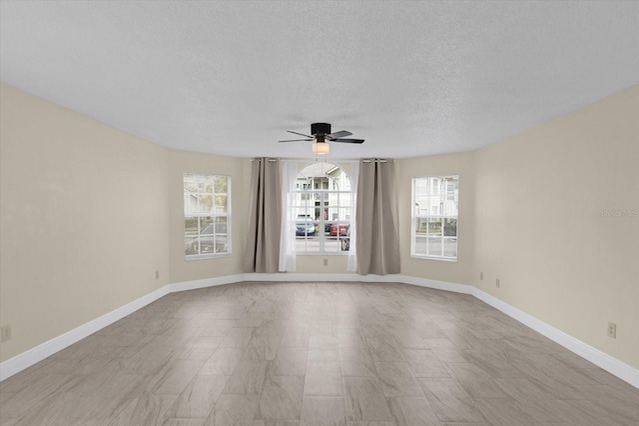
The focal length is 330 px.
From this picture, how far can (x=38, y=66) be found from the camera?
2.46m

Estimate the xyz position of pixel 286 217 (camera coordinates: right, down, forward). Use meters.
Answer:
(-0.68, 0.09, 6.77)

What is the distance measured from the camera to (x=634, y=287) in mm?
2844

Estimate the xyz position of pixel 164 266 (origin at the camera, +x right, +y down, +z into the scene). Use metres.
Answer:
(-2.66, 0.91, 5.71)

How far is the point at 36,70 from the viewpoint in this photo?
2.54 m

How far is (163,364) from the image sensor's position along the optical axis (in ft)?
10.3

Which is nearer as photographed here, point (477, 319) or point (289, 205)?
point (477, 319)

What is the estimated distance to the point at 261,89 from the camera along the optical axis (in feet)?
9.36

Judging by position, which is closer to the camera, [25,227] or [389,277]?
[25,227]

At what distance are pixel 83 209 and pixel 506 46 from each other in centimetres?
435

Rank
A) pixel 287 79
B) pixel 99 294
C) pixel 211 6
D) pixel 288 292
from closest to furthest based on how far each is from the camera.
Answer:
pixel 211 6
pixel 287 79
pixel 99 294
pixel 288 292

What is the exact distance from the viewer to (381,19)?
5.93 ft

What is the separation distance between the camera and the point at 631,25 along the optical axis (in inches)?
73.0

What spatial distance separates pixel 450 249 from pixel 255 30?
31.8ft

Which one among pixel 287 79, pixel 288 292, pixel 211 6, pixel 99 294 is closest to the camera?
pixel 211 6

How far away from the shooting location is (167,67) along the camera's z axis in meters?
2.44

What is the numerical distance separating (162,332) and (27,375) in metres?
1.25

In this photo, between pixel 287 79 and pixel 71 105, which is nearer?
pixel 287 79

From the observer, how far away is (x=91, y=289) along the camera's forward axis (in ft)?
12.9

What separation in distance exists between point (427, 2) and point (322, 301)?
14.6ft

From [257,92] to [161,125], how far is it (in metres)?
1.88

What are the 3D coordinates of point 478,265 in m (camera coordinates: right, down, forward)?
(2.68, 0.88, 5.61)

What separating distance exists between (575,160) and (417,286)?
360 centimetres
